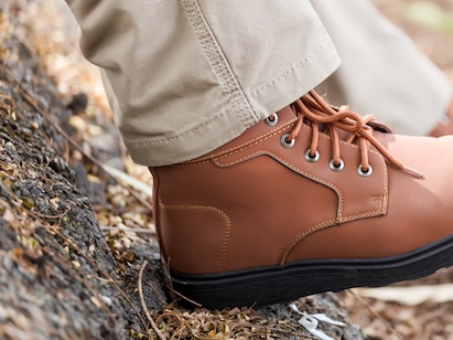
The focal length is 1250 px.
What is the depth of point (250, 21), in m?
0.824
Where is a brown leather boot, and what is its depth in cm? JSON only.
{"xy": [343, 204], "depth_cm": 86.8}
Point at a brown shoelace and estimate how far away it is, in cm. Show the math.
Pixel: (337, 127)
Edges: (294, 105), (421, 176)
Size in pixels = sqrt((421 - 294)^2 + (176 - 105)^2) = 145 px
Physical size: about 10.1 cm
Distance = focal length * physical size / size in pixels = 1250 * 10.1 / 145 = 87.1 cm
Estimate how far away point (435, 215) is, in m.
0.873
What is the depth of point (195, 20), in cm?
81.0
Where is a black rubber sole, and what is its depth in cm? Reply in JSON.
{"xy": [371, 268], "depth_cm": 87.3}
